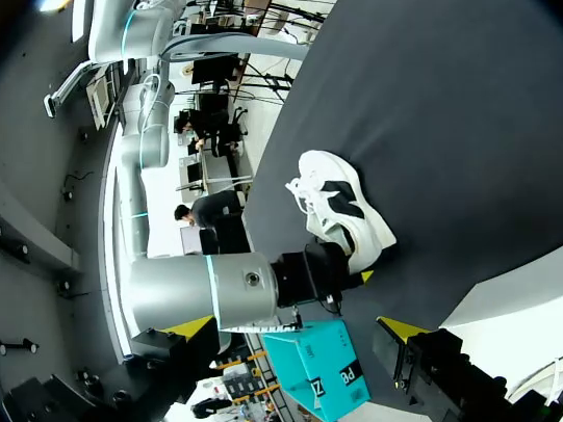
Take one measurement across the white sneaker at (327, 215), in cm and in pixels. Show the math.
True size ≈ 13.1 cm
Edge pixels: (306, 228), (362, 194)
Apparent size = √((362 − 306)² + (228 − 194)²) = 66 px
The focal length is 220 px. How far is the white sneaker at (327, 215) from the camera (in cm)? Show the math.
Distance from the camera = focal length × true size / apparent size = 220 × 13.1 / 66 = 43.7 cm
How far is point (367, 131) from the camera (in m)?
0.380
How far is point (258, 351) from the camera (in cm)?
302.6
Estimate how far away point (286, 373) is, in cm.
82.3
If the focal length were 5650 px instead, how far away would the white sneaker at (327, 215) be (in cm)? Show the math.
Distance from the camera = focal length × true size / apparent size = 5650 × 13.1 / 66 = 1121.4 cm
